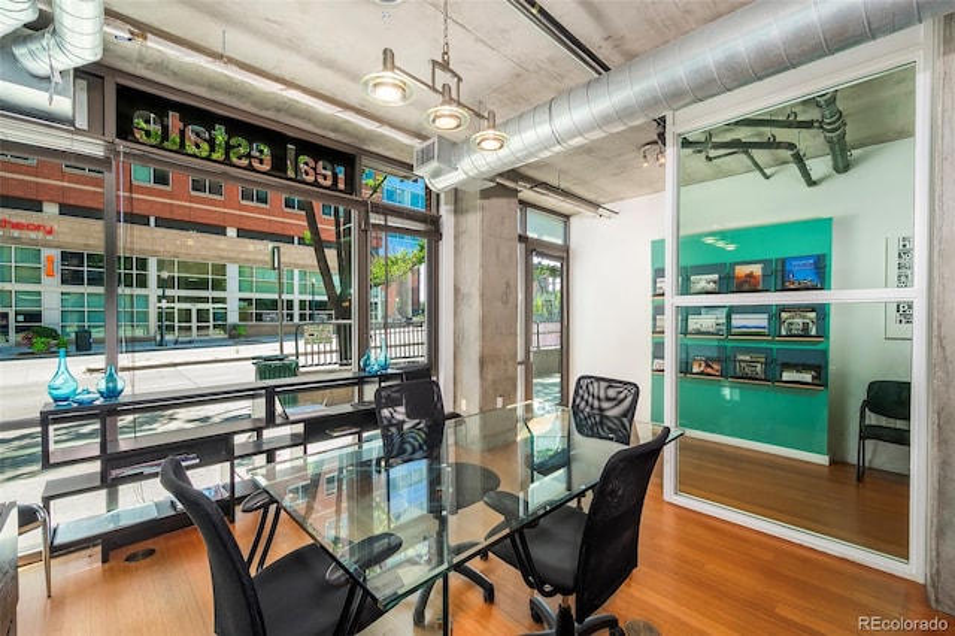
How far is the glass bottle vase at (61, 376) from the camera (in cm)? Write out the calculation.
Edges: (65, 349), (50, 398)
True size ~ 31.1 cm
Size in the image = sqrt((65 - 50)**2 + (398 - 349)**2) = 51 px
Focal length ~ 400 px
Distance from the camera = focal length * true size / size in the image = 400 * 31.1 / 51 = 243.9 cm
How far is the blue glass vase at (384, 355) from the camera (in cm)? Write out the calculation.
Edges: (382, 337), (384, 371)
True size ~ 33.8 cm
Size in the image = sqrt((384 - 382)**2 + (371 - 337)**2) = 34 px
Distance from the camera = focal length * true size / size in the image = 400 * 33.8 / 34 = 397.6 cm
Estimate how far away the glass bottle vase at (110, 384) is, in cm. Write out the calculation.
Edges: (110, 364), (110, 401)
True size ~ 23.4 cm
Size in the image = 401 - 364 = 37 px
Distance from the camera = focal length * true size / size in the image = 400 * 23.4 / 37 = 253.0 cm
